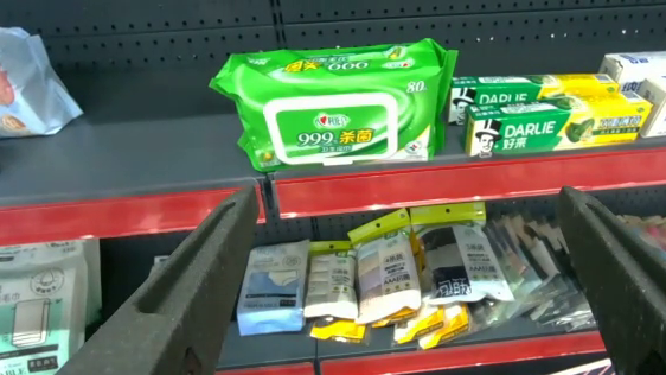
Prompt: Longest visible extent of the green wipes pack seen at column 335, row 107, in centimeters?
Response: 19.9 cm

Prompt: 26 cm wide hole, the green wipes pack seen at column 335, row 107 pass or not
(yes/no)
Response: yes

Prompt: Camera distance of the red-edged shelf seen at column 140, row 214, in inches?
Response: 15.9 in

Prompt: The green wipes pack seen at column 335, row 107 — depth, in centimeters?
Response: 34.9 cm

